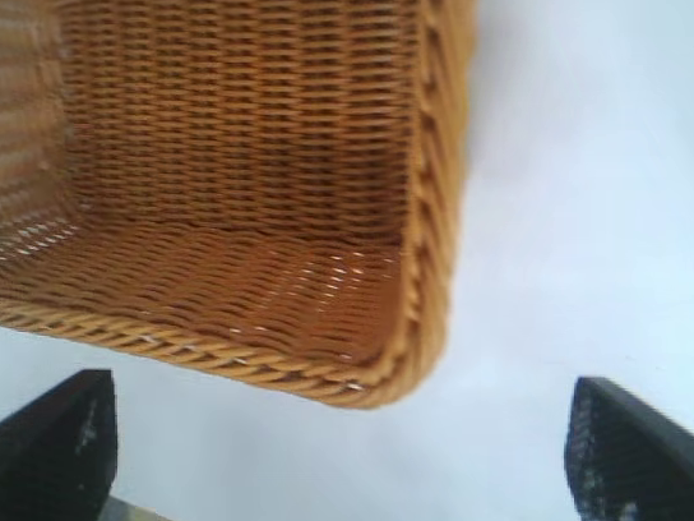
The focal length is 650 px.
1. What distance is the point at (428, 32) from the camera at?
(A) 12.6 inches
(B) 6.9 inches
(B) 6.9 inches
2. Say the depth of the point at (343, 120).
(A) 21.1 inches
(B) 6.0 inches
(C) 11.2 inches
(C) 11.2 inches
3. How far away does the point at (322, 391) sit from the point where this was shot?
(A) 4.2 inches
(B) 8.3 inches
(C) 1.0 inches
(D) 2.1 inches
(B) 8.3 inches
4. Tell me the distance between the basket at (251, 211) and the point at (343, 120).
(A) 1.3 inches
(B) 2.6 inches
(B) 2.6 inches
